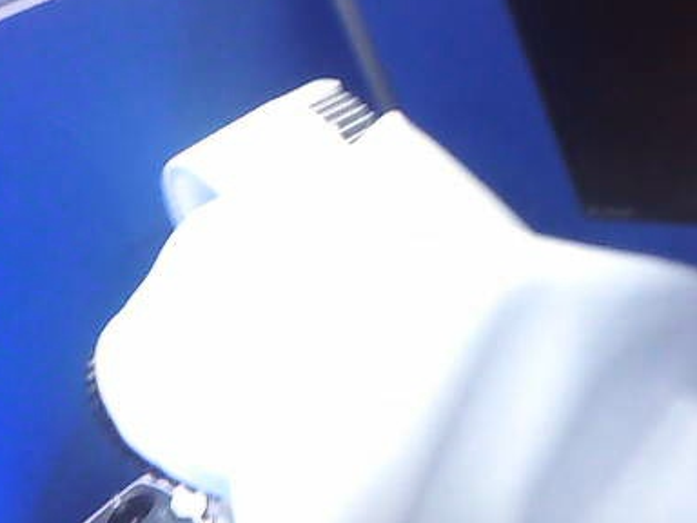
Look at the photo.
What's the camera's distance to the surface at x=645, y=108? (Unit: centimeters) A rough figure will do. About 43 centimeters.
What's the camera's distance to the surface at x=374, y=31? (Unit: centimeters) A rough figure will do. About 88 centimeters.
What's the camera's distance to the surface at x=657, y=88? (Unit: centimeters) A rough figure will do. About 42 centimeters.
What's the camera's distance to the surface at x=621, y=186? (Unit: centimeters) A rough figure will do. About 48 centimeters.
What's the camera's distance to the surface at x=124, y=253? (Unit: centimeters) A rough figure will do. About 75 centimeters.
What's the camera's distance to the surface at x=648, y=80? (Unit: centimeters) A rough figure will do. About 42 centimeters.
